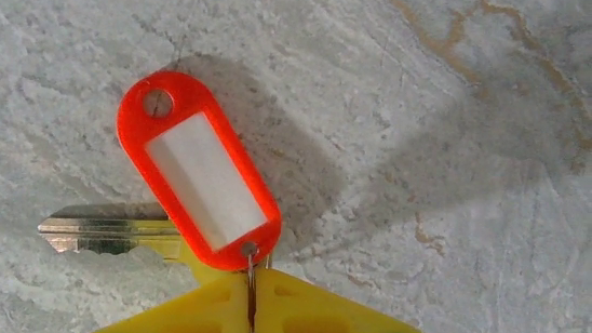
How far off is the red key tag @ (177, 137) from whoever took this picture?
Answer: Looks like 89 mm.
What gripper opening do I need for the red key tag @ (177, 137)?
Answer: It measures about 21 mm.
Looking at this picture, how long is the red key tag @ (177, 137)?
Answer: It comes to about 48 mm.
